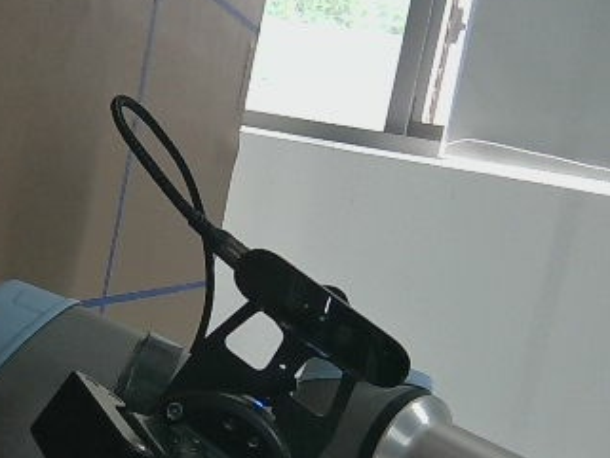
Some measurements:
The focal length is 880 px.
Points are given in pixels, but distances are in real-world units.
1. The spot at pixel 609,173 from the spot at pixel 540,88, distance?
0.28m
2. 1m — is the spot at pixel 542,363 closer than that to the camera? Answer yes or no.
No
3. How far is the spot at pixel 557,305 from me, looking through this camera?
2.36m
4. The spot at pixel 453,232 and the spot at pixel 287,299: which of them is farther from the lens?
The spot at pixel 453,232
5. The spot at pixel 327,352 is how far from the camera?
0.43m
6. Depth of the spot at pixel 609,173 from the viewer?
2.32m
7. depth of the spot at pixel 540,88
2.37m
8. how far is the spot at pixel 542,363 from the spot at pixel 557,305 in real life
0.16m
